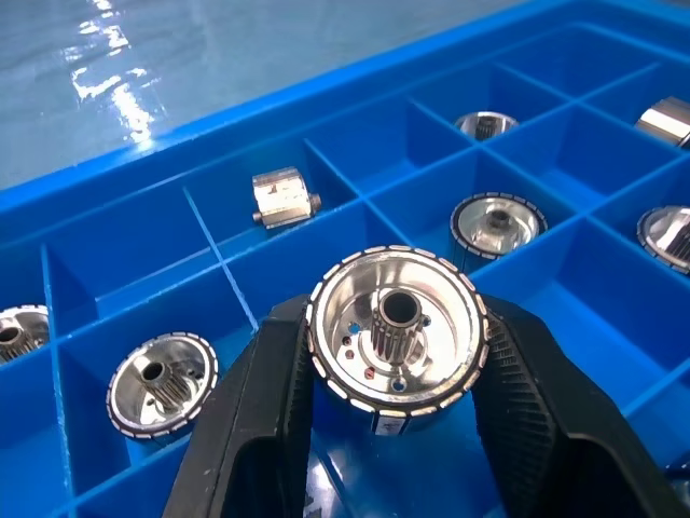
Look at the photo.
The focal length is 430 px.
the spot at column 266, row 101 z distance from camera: 0.158 m
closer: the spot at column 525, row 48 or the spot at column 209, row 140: the spot at column 209, row 140
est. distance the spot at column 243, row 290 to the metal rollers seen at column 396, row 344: 0.075 m
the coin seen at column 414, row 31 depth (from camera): coin not found
